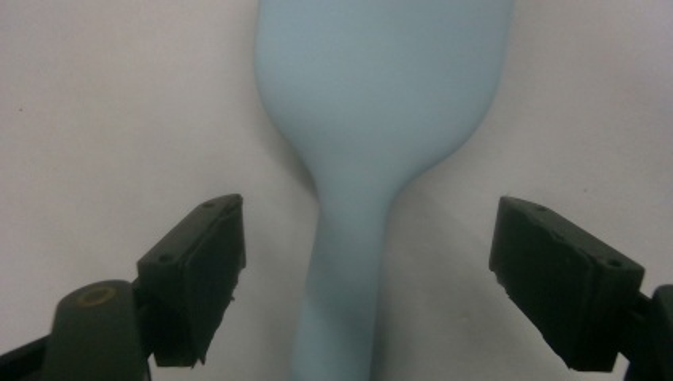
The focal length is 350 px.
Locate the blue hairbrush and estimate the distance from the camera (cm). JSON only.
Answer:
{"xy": [372, 119], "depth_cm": 9.6}

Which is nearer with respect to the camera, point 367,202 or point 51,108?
point 367,202

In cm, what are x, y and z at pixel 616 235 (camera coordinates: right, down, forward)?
(10.4, 1.7, 12.7)

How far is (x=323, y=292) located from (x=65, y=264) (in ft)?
0.349

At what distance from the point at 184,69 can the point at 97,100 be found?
0.037 meters

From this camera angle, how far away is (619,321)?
2.62 inches

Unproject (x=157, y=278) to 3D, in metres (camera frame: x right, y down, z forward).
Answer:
(-0.031, 0.016, 0.061)

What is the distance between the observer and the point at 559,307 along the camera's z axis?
7.3 cm

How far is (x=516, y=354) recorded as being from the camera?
129 mm

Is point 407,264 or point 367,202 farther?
point 407,264

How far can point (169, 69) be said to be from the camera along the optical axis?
136 millimetres

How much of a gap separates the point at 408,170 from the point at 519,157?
0.184 ft

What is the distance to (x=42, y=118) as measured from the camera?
5.36 inches

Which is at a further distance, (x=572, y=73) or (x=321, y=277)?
(x=572, y=73)

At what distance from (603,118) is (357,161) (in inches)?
3.89

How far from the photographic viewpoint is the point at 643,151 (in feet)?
0.414

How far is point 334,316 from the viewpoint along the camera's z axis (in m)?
0.106

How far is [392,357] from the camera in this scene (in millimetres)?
131
